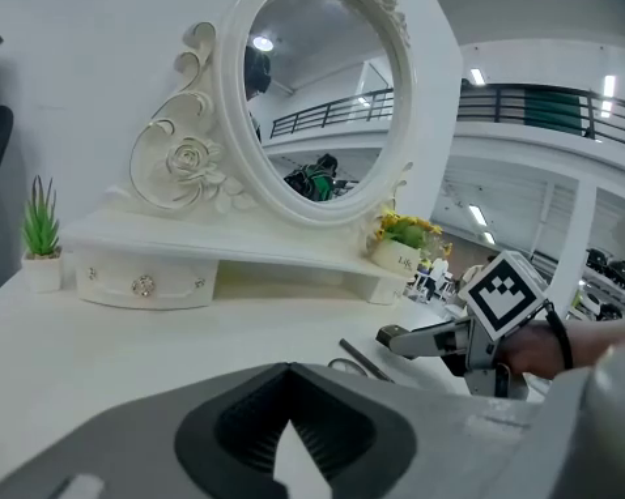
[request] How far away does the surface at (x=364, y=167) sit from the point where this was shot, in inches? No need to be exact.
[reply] ~152 inches
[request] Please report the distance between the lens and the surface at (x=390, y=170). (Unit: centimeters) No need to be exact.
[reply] ~53 centimeters
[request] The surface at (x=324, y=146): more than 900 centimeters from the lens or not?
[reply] no
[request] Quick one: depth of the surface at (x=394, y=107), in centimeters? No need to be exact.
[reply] ~52 centimeters
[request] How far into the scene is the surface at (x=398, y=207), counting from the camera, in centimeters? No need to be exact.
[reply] ~60 centimeters
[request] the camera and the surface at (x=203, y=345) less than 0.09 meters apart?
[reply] no
